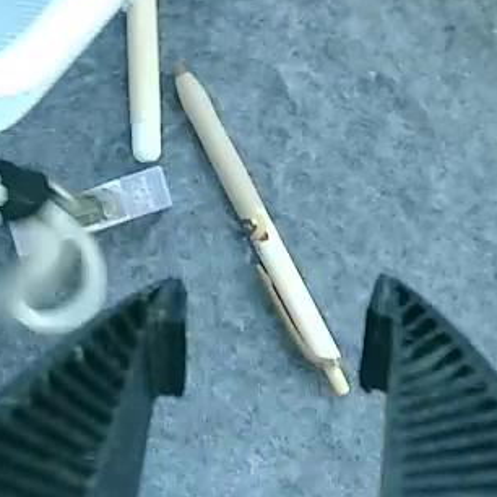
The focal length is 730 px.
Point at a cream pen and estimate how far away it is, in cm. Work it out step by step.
Position in the image: (249, 220)
Opposite edges: (176, 72), (341, 395)
Apparent span = √((341 - 176)² + (395 - 72)²) = 363 px
True span ≈ 14.0 cm
Distance from the camera = focal length × true span / apparent span = 730 × 14.0 / 363 = 28.2 cm
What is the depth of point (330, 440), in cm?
27.8
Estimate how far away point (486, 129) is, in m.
0.304
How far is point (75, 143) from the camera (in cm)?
29.0
